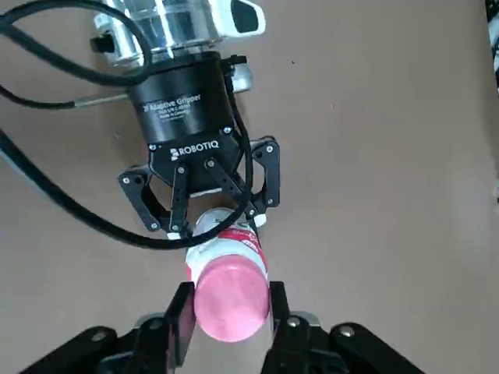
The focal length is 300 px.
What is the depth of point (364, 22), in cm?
38.8
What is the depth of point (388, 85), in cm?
39.4
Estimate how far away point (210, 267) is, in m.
0.163
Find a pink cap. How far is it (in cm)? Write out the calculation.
Location: (231, 298)
Opposite edges: (228, 256), (234, 341)
Span in the image = √((234 - 228)² + (341 - 256)²) = 85 px
True span ≈ 4.4 cm
Distance = focal length × true span / span in the image = 300 × 4.4 / 85 = 15.5 cm
